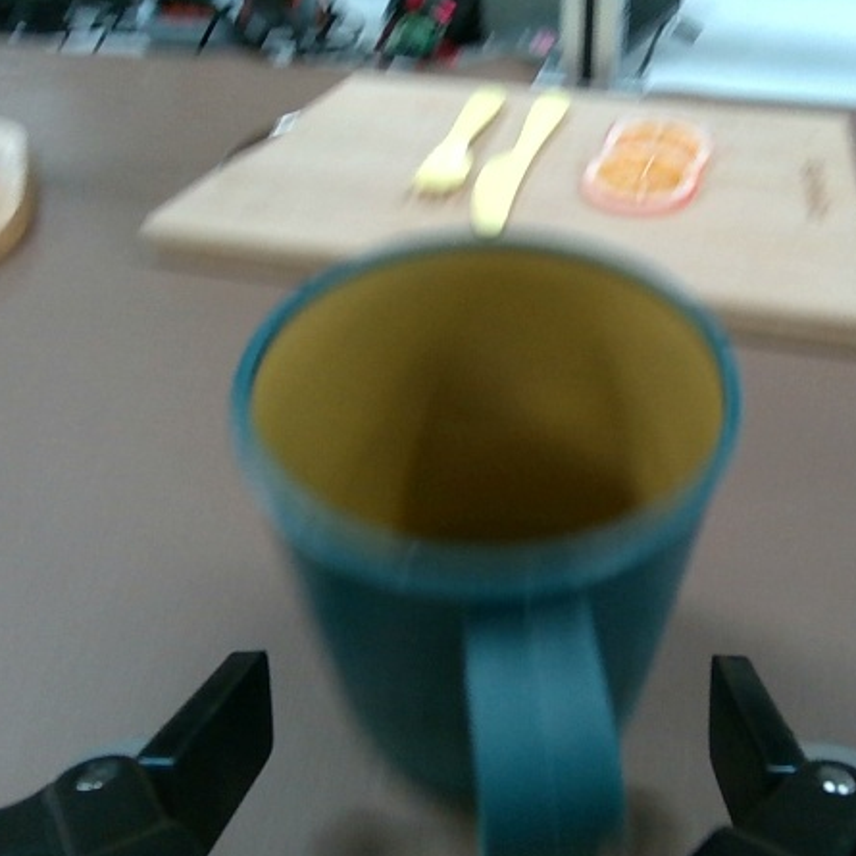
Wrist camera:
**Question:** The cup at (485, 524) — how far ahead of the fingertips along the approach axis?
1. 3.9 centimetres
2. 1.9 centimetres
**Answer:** 1

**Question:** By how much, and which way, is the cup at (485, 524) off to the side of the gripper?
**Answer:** 0.4 centimetres to the left

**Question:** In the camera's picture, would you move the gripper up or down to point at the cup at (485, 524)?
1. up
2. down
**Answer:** 1

